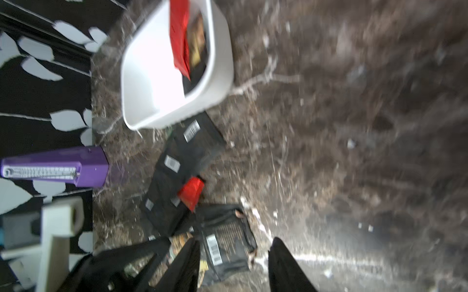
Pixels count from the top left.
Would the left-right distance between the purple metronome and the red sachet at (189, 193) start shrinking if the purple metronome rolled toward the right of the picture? yes
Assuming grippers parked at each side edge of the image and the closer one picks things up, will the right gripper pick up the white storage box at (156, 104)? no
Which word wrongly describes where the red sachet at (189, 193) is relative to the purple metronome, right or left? left
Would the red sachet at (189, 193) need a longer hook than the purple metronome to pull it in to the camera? no
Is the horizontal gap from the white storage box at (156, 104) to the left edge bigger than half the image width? no
